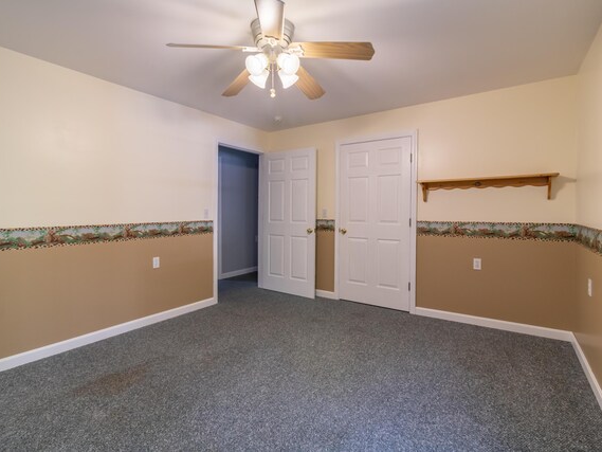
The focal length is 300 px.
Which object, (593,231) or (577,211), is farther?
(577,211)

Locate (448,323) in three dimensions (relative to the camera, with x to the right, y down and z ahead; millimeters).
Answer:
(1532, 1014, 3152)

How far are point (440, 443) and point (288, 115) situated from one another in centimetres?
343

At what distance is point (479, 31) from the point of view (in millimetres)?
2007

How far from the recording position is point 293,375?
2.13m

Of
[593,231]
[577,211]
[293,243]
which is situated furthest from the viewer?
[293,243]

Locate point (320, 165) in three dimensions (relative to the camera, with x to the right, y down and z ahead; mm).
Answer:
(258, -819, 4086)

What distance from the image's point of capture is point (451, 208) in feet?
10.7

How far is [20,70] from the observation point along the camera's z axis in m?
2.26

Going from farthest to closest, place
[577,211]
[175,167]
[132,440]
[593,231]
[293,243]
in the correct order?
[293,243], [175,167], [577,211], [593,231], [132,440]

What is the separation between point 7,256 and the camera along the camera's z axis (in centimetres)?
223

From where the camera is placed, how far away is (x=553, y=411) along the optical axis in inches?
69.1

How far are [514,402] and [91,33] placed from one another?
3.61m

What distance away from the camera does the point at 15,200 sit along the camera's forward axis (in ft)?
7.43

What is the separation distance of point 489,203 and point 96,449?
356 centimetres

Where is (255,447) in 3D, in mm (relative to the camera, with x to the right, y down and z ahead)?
(-225, 1092, 1482)

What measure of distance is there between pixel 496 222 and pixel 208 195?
3172 millimetres

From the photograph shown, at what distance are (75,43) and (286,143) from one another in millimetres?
2650

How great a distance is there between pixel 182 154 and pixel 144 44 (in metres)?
1.34

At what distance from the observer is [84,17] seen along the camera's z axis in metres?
1.86

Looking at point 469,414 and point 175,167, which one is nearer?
point 469,414

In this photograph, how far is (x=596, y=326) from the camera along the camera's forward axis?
200 centimetres

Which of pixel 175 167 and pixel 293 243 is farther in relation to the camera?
pixel 293 243
